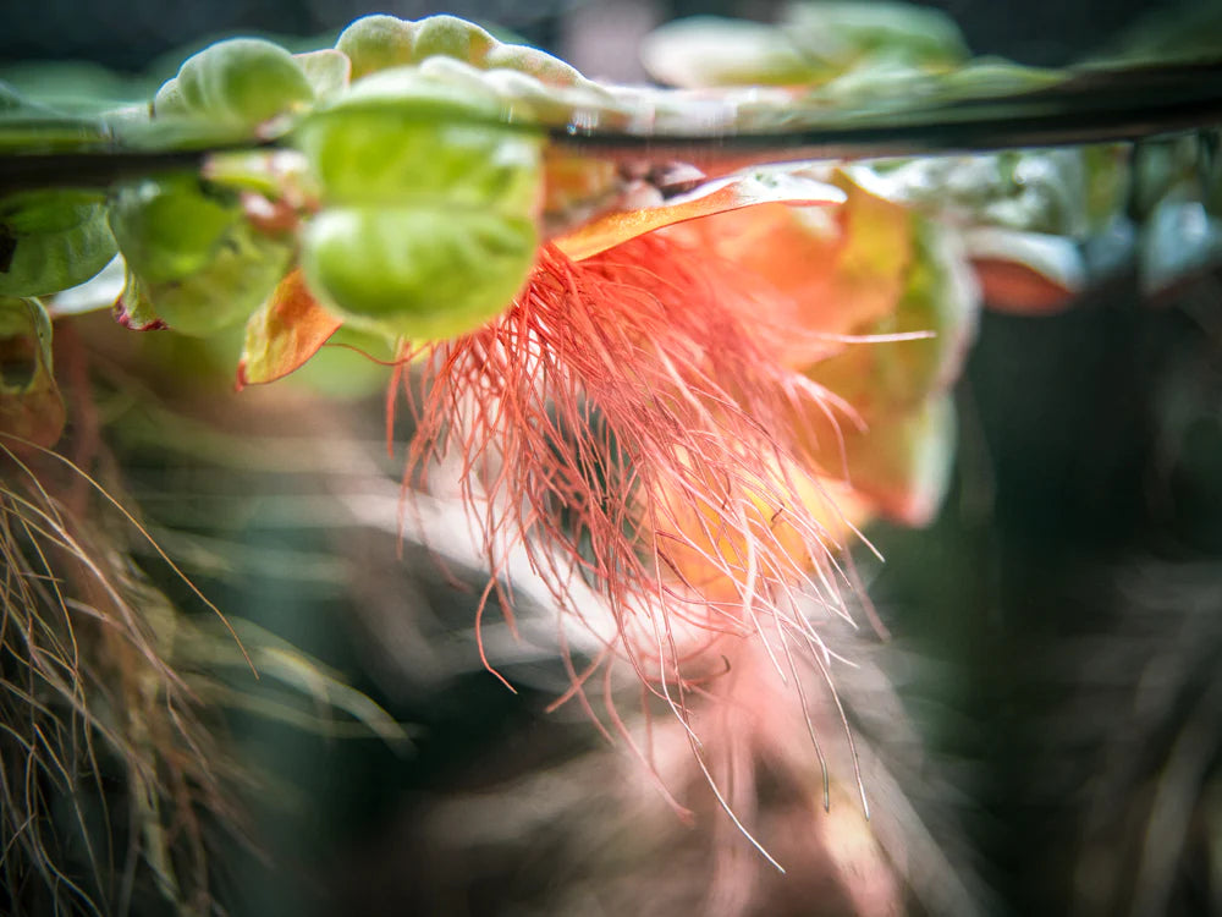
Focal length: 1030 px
What is the maximum extent of the orange leaf near (697,208) in inches? Leave out the unit.

0.7

What distance is there between the orange leaf near (697,208) and the reddish leaf near (284,333) in inches? Leave out the unit.

1.1

